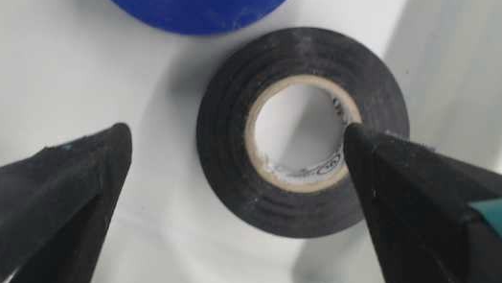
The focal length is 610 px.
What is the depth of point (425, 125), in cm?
20.2
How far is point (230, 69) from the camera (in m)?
0.186
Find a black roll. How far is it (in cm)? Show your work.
Location: (221, 130)
Edge pixels: (244, 220), (349, 36)
Span in pixels = √((349 − 244)² + (220 − 36)²) = 212 px
Real span ≈ 6.5 cm
Distance from the camera = focal length × real span / span in pixels = 610 × 6.5 / 212 = 18.7 cm
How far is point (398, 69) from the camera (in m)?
0.208
